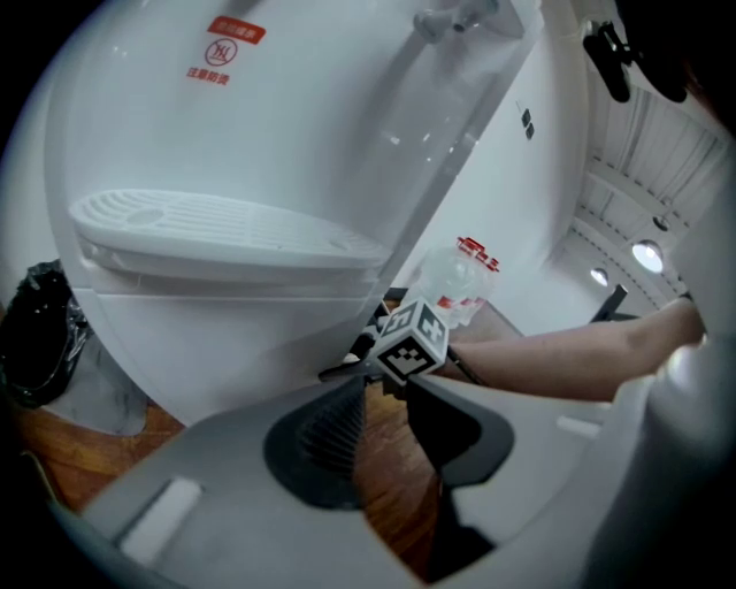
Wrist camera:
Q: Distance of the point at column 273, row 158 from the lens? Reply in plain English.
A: Around 0.086 m.
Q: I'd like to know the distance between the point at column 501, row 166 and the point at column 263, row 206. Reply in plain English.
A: Roughly 1.190 m.
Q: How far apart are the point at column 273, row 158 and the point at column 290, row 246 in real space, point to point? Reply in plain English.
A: Estimated: 0.067 m.
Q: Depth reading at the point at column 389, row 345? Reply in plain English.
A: Looks like 0.181 m.
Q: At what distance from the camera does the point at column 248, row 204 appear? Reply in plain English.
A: Its depth is about 0.095 m.
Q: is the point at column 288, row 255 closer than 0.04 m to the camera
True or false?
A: False.
